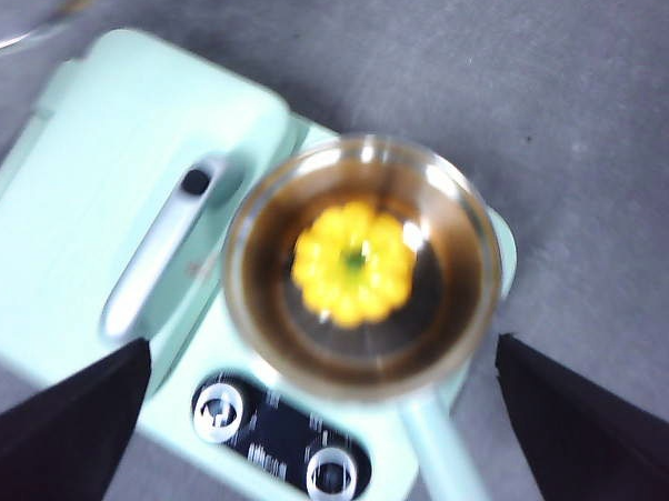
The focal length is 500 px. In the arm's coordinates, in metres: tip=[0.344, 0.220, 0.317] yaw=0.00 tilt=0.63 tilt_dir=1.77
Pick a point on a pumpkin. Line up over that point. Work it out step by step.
Pumpkin: at (353, 262)
Where the gripper would land: (363, 357)
Error right in the picture ≈ -0.006 m
Error up in the picture ≈ 0.056 m
Picture right, in the arm's axes = (cos(yaw), sin(yaw)) = (cos(0.00), sin(0.00)) = (1.000, 0.000)
Picture up, in the arm's axes = (-sin(yaw), cos(yaw)) = (0.000, 1.000)
Move = error right × picture right + error up × picture up = -0.006 × (1.000, 0.000) + 0.056 × (0.000, 1.000) = (-0.006, 0.056) m
Goal = tip + move = (0.344, 0.220) + (-0.006, 0.056) = (0.338, 0.276) m
Distance to move = √((-0.006)² + 0.056²) = 0.056 m
Lined up before moving (within 0.02 m)? 0.056 ≥ 0.02, so no
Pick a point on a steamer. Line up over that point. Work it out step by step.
Steamer: at (471, 208)
Where the gripper would land: (363, 357)
Error right in the picture ≈ 0.059 m
Error up in the picture ≈ 0.077 m
Picture right, in the arm's axes = (cos(yaw), sin(yaw)) = (cos(0.00), sin(0.00)) = (1.000, 0.000)
Picture up, in the arm's axes = (-sin(yaw), cos(yaw)) = (0.000, 1.000)
Move = error right × picture right + error up × picture up = 0.059 × (1.000, 0.000) + 0.077 × (0.000, 1.000) = (0.059, 0.077) m
Goal = tip + move = (0.344, 0.220) + (0.059, 0.077) = (0.403, 0.297) m
Distance to move = √(0.059² + 0.077²) = 0.097 m
Lined up before moving (within 0.02 m)? 0.097 ≥ 0.02, so no
